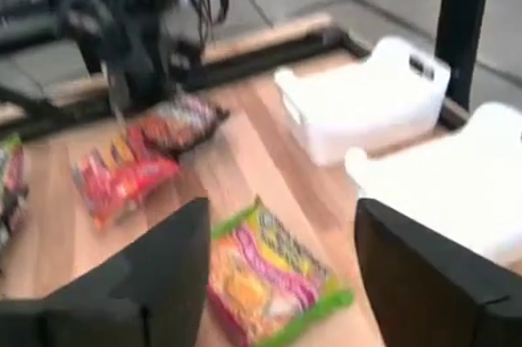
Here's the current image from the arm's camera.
1. Which way should the white bin seen at column 497, row 183 slide to get farther from the centre of the photo, right or left?
right
2. To move the white bin seen at column 497, row 183 farther from the frame's centre, would a right or left pan of the camera help?
left
